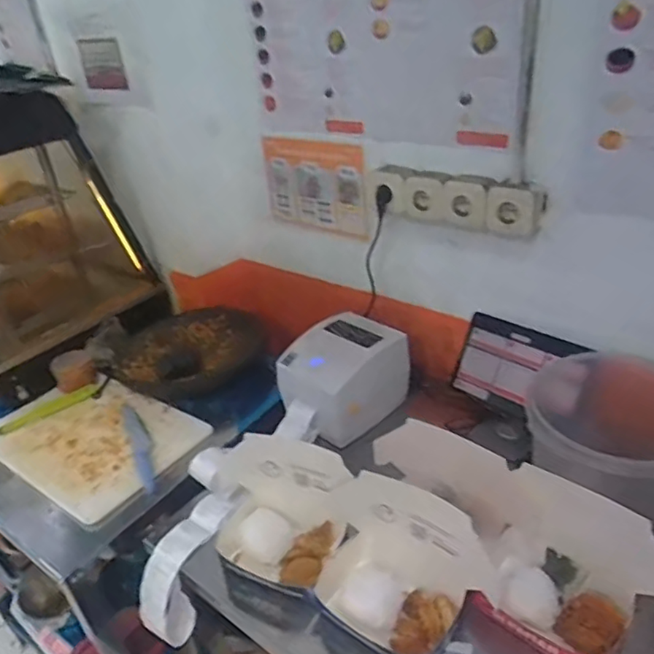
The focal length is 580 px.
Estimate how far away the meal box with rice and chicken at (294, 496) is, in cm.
88.2
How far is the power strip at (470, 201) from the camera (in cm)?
101.5
